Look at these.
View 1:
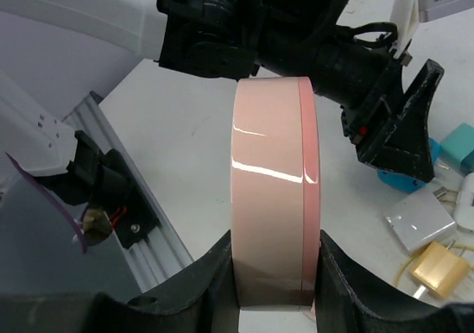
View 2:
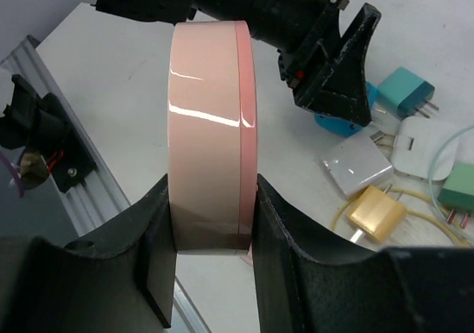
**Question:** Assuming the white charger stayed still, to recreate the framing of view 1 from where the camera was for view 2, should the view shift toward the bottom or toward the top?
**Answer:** toward the top

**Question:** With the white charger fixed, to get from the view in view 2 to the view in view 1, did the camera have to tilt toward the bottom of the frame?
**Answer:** no

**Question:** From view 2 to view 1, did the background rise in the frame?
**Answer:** no

